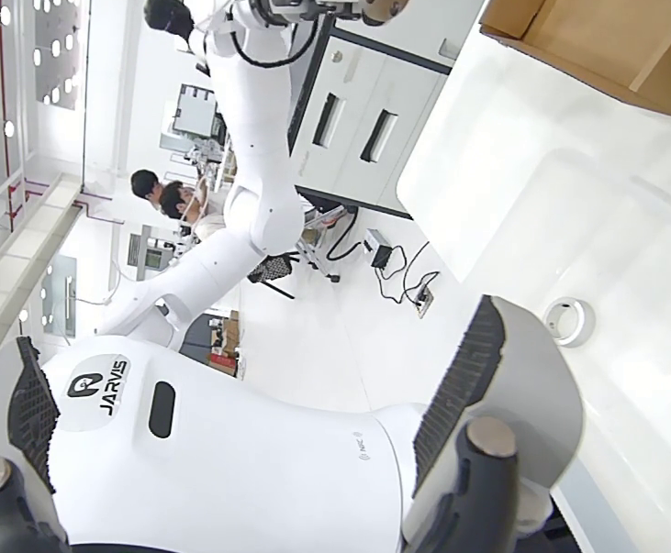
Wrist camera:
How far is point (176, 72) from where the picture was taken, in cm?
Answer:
The camera sees point (176, 72) at a depth of 503.7 centimetres.
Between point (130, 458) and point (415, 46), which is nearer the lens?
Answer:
Comparing point (415, 46) and point (130, 458), the smaller distance from the camera belongs to point (130, 458).
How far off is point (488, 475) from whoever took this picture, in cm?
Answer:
The range from the camera to point (488, 475) is 7.1 centimetres.
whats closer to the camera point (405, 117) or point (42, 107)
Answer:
Depth-wise, of point (405, 117) and point (42, 107), the nearer is point (405, 117).
